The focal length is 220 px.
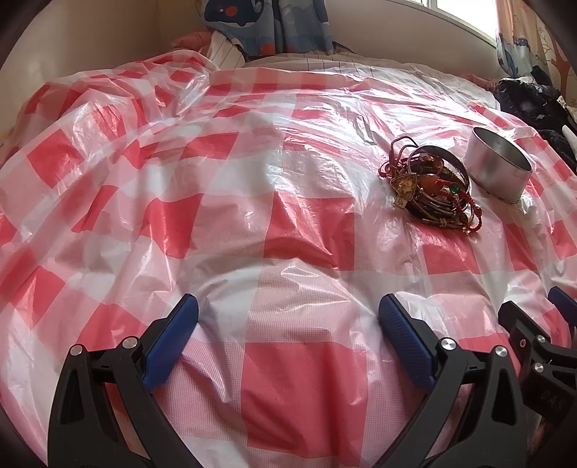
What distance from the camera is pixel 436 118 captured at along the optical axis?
0.31 metres

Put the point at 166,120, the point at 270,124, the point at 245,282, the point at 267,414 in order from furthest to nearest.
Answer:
the point at 166,120 → the point at 270,124 → the point at 245,282 → the point at 267,414

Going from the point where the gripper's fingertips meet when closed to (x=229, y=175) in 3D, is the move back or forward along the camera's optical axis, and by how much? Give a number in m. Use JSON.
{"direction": "forward", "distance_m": 0.051}

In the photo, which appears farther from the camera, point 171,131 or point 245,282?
point 171,131

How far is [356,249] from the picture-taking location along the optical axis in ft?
0.44

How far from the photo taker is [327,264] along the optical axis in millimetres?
128

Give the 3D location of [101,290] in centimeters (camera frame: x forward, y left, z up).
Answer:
(11.0, 12.8, -3.9)

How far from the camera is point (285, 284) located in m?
0.12

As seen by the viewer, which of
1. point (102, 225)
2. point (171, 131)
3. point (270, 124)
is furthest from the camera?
point (171, 131)

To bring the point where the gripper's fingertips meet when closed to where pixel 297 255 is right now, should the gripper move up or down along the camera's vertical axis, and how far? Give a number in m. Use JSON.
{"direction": "up", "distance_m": 0.022}

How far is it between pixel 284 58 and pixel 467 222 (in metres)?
0.83

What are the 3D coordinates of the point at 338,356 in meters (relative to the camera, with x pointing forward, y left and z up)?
(0.089, -0.024, -0.056)

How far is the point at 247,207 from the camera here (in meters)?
0.15

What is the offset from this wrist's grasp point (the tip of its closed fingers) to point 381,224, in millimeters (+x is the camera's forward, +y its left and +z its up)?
(18, -68, 42)

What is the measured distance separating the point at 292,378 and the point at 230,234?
0.10 m

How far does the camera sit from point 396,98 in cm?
37.6

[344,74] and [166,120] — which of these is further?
[344,74]

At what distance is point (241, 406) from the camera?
0.07m

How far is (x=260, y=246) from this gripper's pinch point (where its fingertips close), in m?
0.03

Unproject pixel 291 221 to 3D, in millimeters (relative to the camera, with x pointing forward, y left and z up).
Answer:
(145, -3, 8)

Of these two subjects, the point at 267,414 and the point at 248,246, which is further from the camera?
the point at 248,246

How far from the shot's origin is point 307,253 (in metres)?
0.13

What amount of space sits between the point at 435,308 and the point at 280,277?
0.312ft

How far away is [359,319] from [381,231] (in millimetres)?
68

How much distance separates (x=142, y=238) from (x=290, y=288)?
4.43 inches

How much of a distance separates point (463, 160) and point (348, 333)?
0.881 feet

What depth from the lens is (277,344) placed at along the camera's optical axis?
0.307 feet
